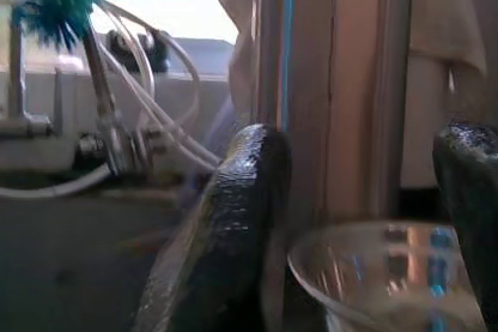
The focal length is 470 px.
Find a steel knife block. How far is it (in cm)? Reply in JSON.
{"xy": [332, 11], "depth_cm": 31.3}
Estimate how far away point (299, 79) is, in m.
0.32
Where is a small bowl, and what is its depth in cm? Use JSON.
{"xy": [390, 283], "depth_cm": 27.3}
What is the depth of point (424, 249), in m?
0.28
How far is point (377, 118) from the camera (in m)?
0.32
